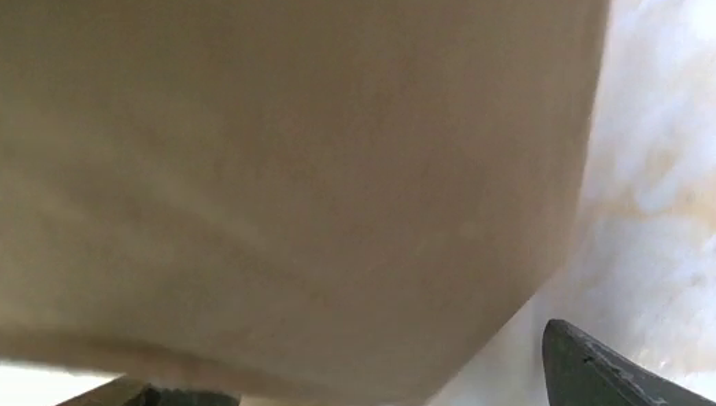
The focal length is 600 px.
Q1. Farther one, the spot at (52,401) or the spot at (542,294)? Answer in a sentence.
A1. Depth comparison of the spot at (52,401) and the spot at (542,294): the farther is the spot at (52,401).

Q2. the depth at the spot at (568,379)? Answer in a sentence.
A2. In this image, the depth of the spot at (568,379) is roughly 12.2 centimetres.

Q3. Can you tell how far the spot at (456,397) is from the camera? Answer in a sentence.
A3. The range from the camera to the spot at (456,397) is 15.3 centimetres.

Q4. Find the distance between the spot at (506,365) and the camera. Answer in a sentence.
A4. The spot at (506,365) appears at a camera distance of 15.0 centimetres.

